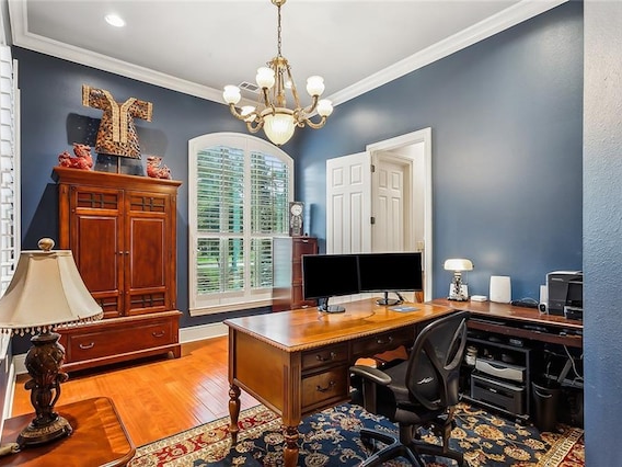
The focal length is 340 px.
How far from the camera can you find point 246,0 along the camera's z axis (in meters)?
2.84

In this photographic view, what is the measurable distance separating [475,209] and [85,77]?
4393mm

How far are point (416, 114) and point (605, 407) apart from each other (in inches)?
129

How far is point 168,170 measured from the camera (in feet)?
13.2

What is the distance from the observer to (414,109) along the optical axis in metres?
3.87

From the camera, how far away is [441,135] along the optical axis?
3.63 meters

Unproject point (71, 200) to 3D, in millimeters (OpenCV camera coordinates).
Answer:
(-2324, -324, 3263)

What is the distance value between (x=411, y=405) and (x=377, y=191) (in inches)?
118

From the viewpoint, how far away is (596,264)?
4.29 feet

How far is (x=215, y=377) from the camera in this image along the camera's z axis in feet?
10.9

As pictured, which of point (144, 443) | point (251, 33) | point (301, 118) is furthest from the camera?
point (251, 33)

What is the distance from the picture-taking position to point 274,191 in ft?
17.3

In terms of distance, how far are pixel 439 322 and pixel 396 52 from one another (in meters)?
3.17

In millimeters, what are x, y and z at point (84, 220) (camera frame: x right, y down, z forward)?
(-2237, -124, 3325)

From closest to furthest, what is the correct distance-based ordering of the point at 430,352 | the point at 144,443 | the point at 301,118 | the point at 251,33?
1. the point at 430,352
2. the point at 144,443
3. the point at 301,118
4. the point at 251,33

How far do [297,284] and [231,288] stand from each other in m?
0.93

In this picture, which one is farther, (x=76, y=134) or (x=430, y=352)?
(x=76, y=134)

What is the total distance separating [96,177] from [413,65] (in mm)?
3588

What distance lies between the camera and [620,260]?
1.22 meters

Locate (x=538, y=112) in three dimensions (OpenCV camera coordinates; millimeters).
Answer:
(1937, -1032, 2911)

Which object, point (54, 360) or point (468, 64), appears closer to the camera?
point (54, 360)

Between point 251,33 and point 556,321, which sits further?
point 251,33

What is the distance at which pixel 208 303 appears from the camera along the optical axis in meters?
4.55
